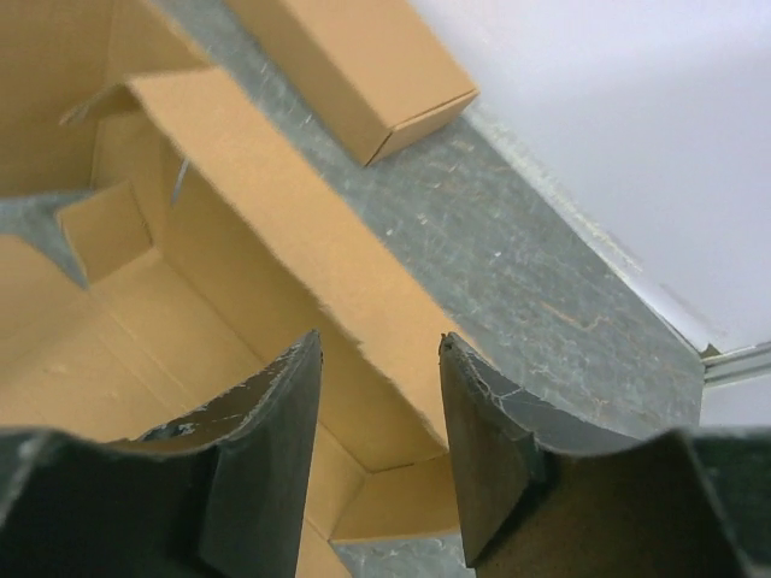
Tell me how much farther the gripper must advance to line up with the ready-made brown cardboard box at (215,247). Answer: approx. 5.8 in
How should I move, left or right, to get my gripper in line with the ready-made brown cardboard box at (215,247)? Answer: left
